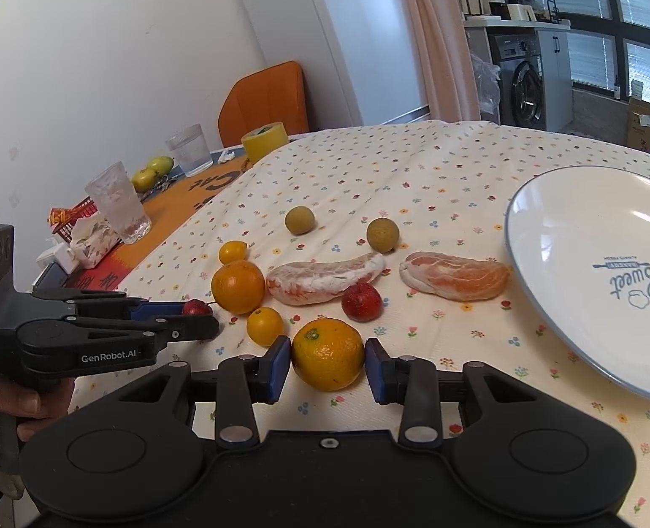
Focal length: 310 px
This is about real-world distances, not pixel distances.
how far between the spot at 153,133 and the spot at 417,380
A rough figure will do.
Approximately 132 centimeters.
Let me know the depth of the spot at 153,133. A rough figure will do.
Maybe 105 centimeters.
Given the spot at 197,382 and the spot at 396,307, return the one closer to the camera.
The spot at 197,382 is nearer.
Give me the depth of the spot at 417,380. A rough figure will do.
The depth is 8 centimeters.
